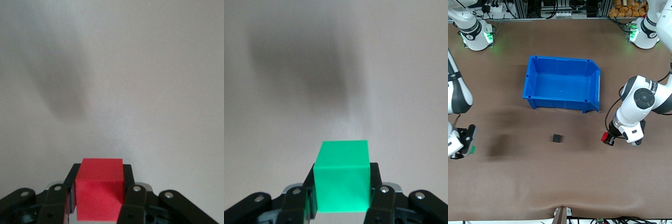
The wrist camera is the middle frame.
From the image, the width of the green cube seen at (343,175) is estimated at 35 mm.
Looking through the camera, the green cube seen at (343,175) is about 125 mm away.
